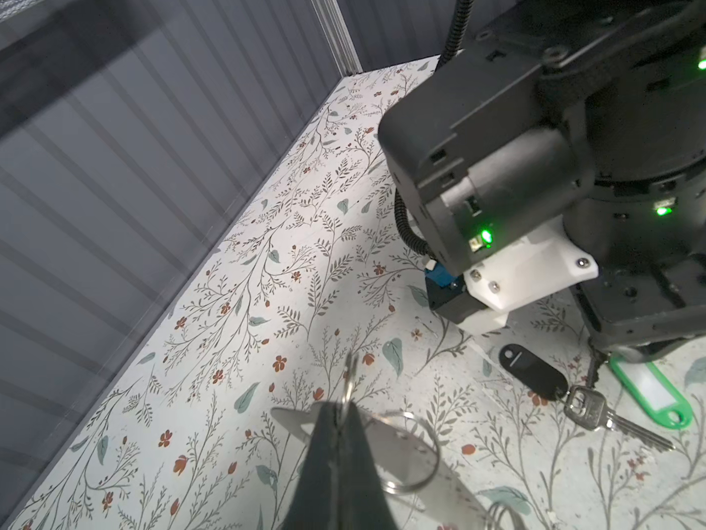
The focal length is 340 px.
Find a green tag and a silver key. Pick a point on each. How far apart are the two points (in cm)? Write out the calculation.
Green tag: at (643, 380), depth ≈ 22.3 cm
Silver key: at (585, 405), depth ≈ 22.7 cm
Gap in the image plane ≈ 3.9 cm
Depth gap = 22.7 − 22.3 = 0.4 cm
Straight-line distance = √(gap in the image plane² + depth gap²) = √(3.9² + 0.4²) = 3.9 cm
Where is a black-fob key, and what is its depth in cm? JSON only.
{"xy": [532, 371], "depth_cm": 25.3}
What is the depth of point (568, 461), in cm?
21.4
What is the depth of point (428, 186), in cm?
11.7
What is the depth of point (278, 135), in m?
0.705
